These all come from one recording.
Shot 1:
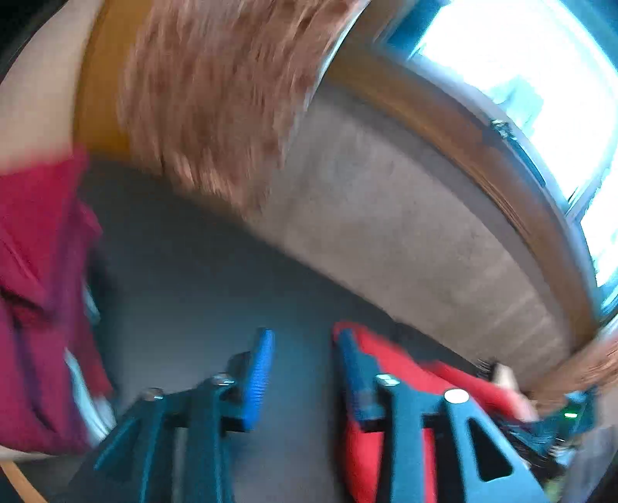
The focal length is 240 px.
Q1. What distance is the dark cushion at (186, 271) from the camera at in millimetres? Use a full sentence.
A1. The camera is separated from the dark cushion at (186, 271) by 313 mm.

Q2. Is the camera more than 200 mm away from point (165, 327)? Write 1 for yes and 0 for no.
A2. 1

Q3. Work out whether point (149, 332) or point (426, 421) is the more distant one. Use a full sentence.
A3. Comparing how far point (149, 332) and point (426, 421) are from the camera, the farther is point (149, 332).

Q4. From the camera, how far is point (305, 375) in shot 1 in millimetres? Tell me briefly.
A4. The depth of point (305, 375) in shot 1 is 312 mm.

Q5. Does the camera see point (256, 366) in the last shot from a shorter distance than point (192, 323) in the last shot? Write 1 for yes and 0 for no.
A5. 1

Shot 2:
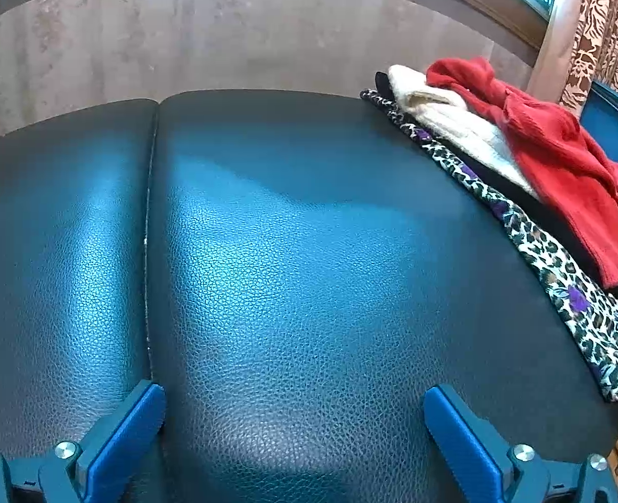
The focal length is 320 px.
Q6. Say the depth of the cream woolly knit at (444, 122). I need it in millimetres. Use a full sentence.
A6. Seen from the camera, the cream woolly knit at (444, 122) lies at a depth of 318 mm.

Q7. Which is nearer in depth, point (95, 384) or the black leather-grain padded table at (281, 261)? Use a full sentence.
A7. Of point (95, 384) and the black leather-grain padded table at (281, 261), the one in front from the camera's view is point (95, 384).

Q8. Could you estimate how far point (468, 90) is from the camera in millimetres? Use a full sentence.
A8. From the viewpoint of this photo, point (468, 90) is 332 mm away.

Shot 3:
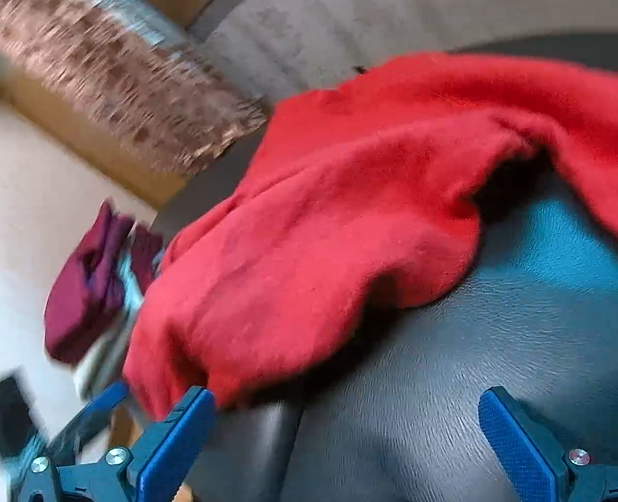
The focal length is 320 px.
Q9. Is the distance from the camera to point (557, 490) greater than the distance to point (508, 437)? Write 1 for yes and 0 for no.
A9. 0

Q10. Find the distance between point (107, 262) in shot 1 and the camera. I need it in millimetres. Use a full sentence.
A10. The camera is separated from point (107, 262) in shot 1 by 251 mm.

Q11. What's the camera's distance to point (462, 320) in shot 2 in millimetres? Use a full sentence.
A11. The distance from the camera to point (462, 320) in shot 2 comes out to 155 mm.

